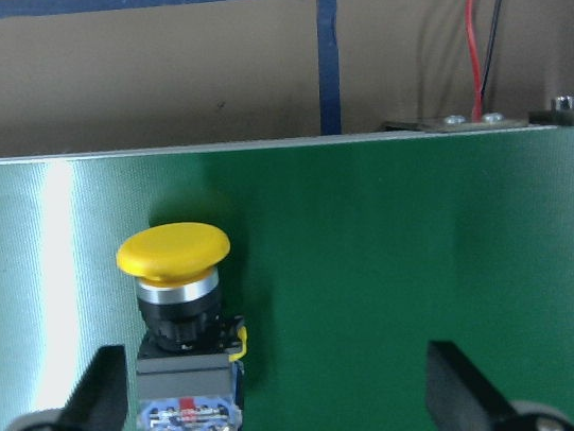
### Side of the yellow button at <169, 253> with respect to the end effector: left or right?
Left!

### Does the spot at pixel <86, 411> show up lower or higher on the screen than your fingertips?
The spot at pixel <86, 411> is lower in the image.

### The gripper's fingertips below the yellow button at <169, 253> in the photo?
Yes.

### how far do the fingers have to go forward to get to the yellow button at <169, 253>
About 0.011 m along the axis.

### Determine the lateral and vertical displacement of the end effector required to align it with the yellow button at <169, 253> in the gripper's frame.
Move 0.035 m left and 0.030 m up.

